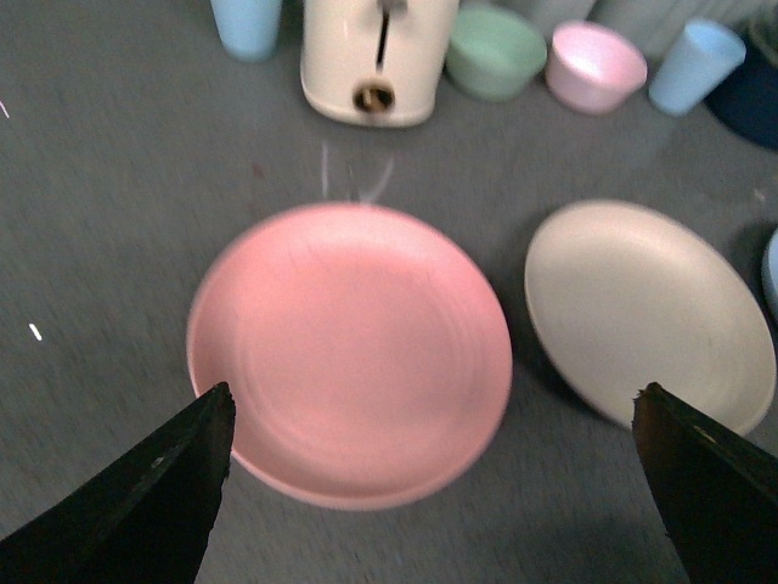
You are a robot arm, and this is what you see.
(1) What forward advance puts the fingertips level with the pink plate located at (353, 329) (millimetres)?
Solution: 230
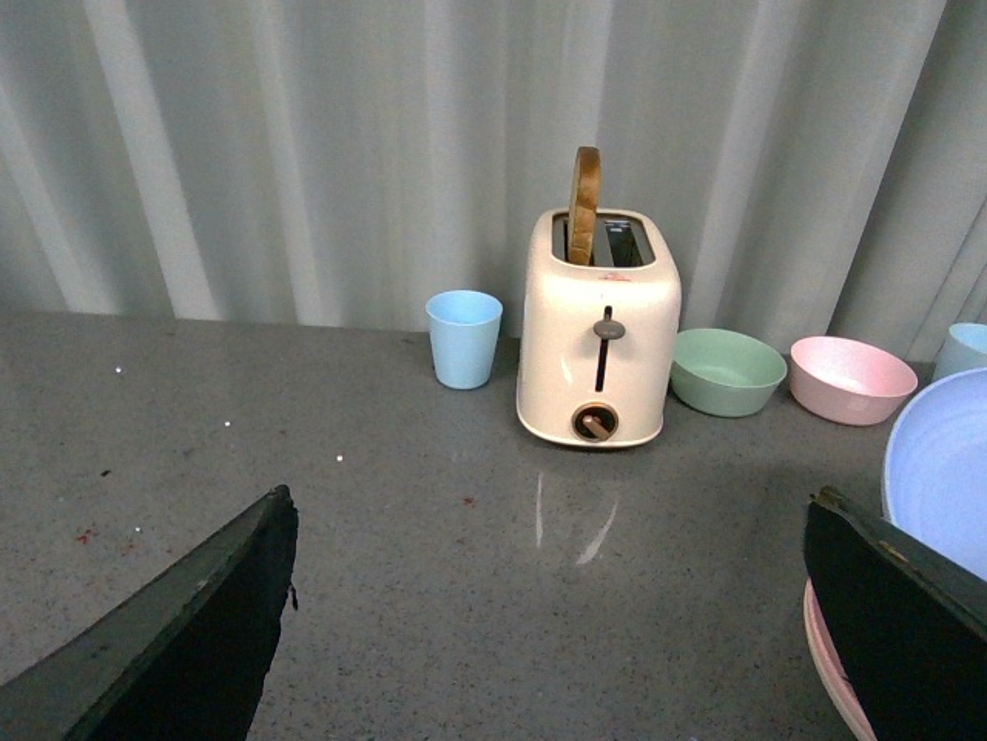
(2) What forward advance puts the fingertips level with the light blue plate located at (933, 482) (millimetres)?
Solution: 166
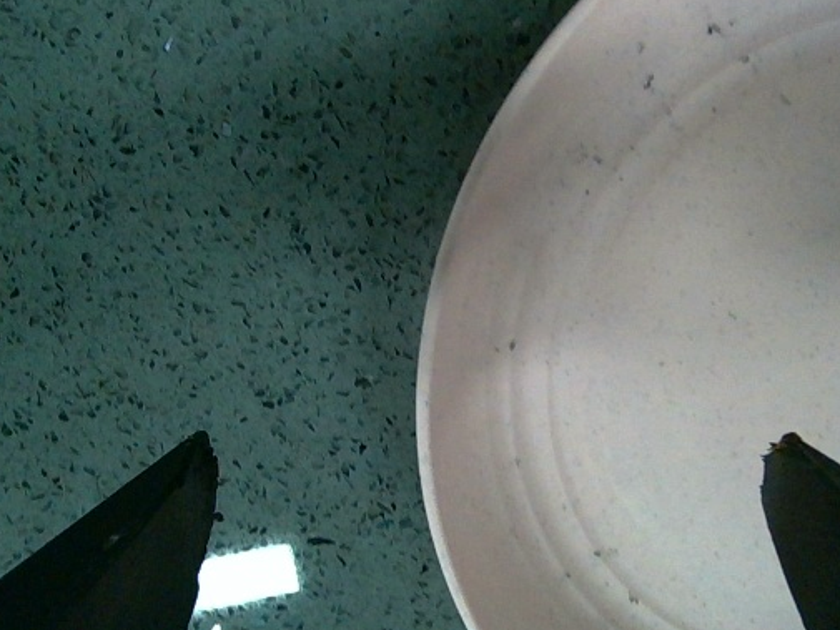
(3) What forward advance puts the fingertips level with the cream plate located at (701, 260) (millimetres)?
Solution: 57
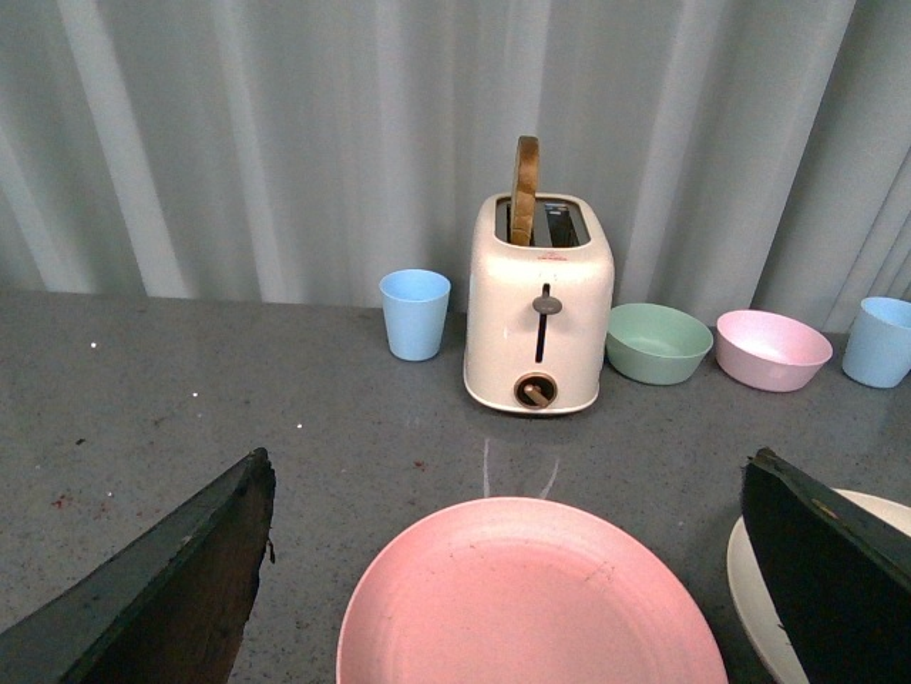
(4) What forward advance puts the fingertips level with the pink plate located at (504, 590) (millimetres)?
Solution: 184
